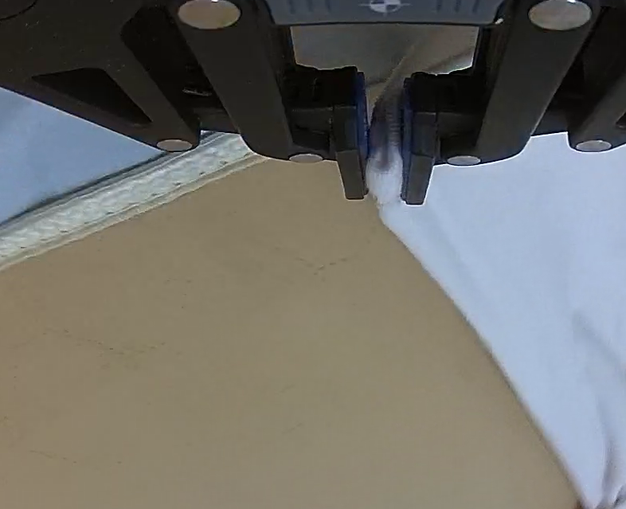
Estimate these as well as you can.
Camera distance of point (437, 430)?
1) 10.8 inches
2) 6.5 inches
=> 1
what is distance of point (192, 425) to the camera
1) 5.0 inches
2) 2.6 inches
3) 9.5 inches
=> 3
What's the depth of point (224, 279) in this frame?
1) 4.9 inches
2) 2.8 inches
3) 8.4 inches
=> 3
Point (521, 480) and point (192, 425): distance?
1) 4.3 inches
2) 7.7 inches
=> 2
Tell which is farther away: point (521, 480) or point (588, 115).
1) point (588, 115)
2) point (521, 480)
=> 2
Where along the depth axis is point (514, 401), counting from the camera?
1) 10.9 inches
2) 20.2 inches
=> 1
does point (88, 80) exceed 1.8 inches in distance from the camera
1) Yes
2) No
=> 1
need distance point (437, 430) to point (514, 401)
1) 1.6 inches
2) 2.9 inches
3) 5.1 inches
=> 1
